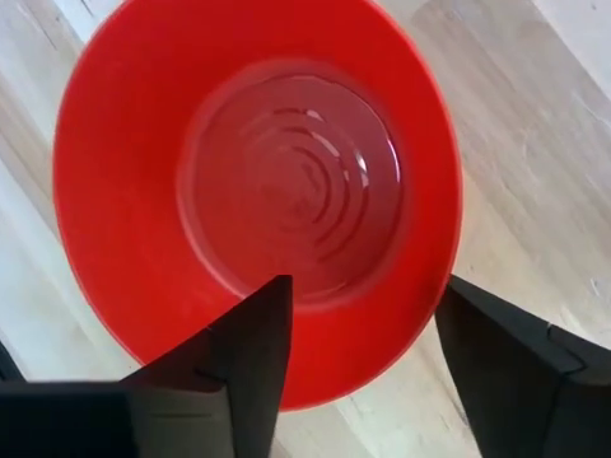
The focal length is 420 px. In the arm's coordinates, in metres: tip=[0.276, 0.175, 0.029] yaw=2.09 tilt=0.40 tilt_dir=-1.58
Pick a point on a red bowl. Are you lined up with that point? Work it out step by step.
Red bowl: at (261, 191)
Where the gripper would land: (393, 271)
Error right in the picture ≈ -0.051 m
Error up in the picture ≈ 0.023 m
Picture right, in the arm's axes = (cos(yaw), sin(yaw)) = (cos(2.09), sin(2.09)) = (-0.496, 0.868)
Picture up, in the arm's axes = (-sin(yaw), cos(yaw)) = (-0.868, -0.496)
Move = error right · picture right + error up · picture up = -0.051 · (-0.496, 0.868) + 0.023 · (-0.868, -0.496) = (0.005, -0.056) m
Target = tip + move = (0.276, 0.175) + (0.005, -0.056) = (0.281, 0.119) m
Distance to move = √(0.005² + (-0.056)²) = 0.056 m
Lined up (within 0.02 m)? 0.056 ≥ 0.02, so no
